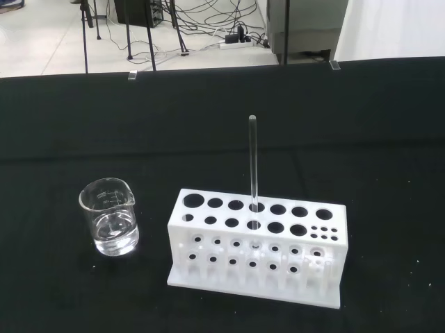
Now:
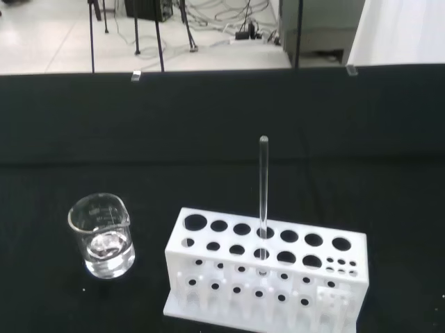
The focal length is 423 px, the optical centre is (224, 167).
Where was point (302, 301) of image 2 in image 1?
[291, 269]
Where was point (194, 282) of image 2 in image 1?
[194, 256]
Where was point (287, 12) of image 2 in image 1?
[274, 14]
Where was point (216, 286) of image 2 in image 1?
[214, 258]
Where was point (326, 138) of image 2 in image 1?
[311, 127]
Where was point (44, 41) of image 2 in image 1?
[37, 49]
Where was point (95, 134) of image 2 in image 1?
[97, 129]
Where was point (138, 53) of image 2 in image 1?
[130, 57]
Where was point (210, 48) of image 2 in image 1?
[200, 51]
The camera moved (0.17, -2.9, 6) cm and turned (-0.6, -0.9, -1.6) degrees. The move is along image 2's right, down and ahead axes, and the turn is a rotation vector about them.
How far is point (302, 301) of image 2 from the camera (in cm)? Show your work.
In image 1: (291, 269)
Lens distortion: small
Without the rotation = (291, 269) rotated by (0.6, 0.9, 1.6) degrees = (295, 267)
Shift in y = 267 - 301 = -34 px
Pixels from centre = 267 - 167 = 100 px
Depth = (focal length * move down - pixels from centre * move ahead) / shift = (423 * (-2.9) - 100 * 6) / (-34) = (-1226.7 - 600) / (-34) = -1826.7 / (-34) = 53.7 cm
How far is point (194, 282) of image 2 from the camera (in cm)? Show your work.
In image 1: (194, 256)
Lens distortion: small
Without the rotation = (194, 256) rotated by (0.6, 0.9, 1.6) degrees = (198, 251)
Shift in y = 251 - 282 = -31 px
Pixels from centre = 251 - 167 = 84 px
Depth = (focal length * move down - pixels from centre * move ahead) / shift = (423 * (-2.9) - 84 * 6) / (-31) = (-1226.7 - 504) / (-31) = -1730.7 / (-31) = 55.8 cm
